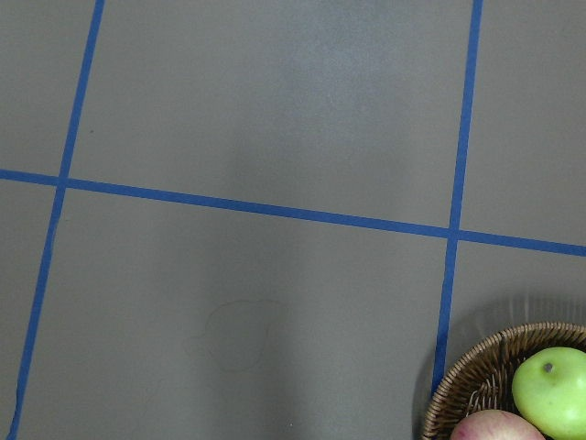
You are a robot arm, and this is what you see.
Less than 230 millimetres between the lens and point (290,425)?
No.
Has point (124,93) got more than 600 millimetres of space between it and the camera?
No.
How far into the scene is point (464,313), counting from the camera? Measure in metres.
0.411 metres.
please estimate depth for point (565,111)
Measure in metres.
0.427 metres.
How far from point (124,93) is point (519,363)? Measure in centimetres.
46.6 centimetres.
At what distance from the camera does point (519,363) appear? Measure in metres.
0.378 metres.
